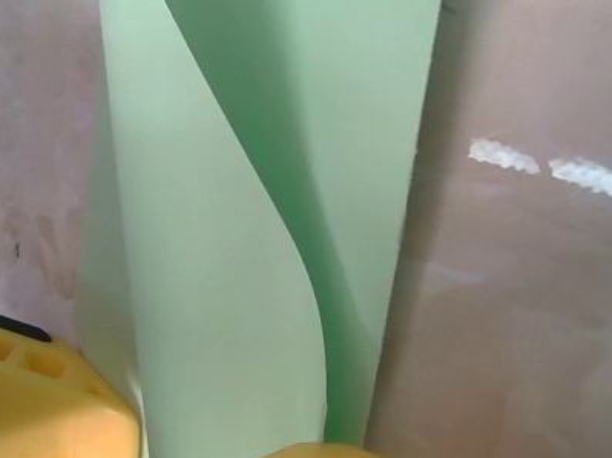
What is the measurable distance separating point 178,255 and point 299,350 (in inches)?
1.36

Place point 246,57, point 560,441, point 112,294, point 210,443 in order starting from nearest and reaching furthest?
point 560,441 < point 246,57 < point 210,443 < point 112,294

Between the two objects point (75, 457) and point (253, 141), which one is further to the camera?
point (75, 457)

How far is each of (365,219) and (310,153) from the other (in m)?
0.014

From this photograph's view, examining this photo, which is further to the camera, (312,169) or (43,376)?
(43,376)

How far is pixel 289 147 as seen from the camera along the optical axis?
0.099m

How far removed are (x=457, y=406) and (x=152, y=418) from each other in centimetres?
7.8

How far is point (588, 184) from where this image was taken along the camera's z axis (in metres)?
0.072

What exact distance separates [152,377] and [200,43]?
2.85 inches

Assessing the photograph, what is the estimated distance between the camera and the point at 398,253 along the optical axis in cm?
9.1

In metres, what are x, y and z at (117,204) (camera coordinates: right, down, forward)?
(-0.043, -0.006, 0.140)

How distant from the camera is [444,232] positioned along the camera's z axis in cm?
8.6

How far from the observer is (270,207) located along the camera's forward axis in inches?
4.07

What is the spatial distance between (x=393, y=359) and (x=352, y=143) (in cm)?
3.4

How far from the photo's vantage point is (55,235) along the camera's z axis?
0.162 meters

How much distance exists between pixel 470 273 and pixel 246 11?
0.057 meters

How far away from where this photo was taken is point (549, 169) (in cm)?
7.5

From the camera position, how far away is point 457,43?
3.23 inches

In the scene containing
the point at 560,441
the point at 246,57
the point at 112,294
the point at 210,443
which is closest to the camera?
the point at 560,441

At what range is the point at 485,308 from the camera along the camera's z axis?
83 millimetres

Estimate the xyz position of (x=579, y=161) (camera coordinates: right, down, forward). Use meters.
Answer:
(0.033, -0.008, 0.073)

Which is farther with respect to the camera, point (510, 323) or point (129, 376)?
point (129, 376)

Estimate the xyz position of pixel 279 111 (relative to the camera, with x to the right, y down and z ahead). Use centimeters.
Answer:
(-0.4, -1.9, 10.0)
